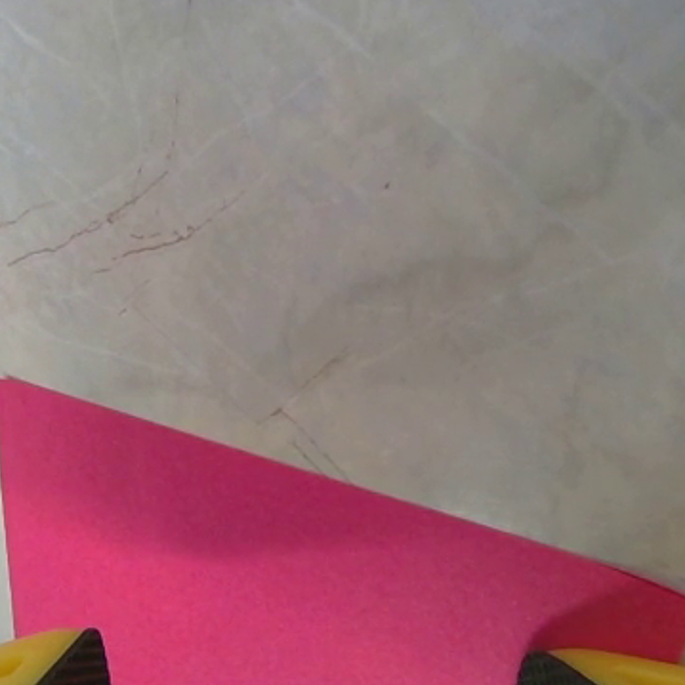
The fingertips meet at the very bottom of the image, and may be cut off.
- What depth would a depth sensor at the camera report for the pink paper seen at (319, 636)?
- 10.0 cm
